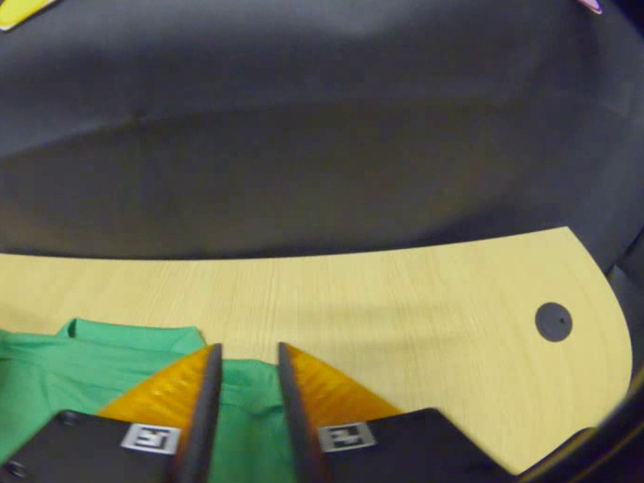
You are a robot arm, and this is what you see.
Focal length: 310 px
In camera coordinates, the surface at (66, 173) has a depth of 222 millimeters.
The surface at (360, 292) sits 292 millimeters from the camera.
As far as I can tell, the surface at (44, 310) is 236 millimeters from the camera.
The camera sees the surface at (417, 318) at a depth of 265 millimeters.
Relative to the camera, the surface at (390, 397) sits at a depth of 203 millimeters.
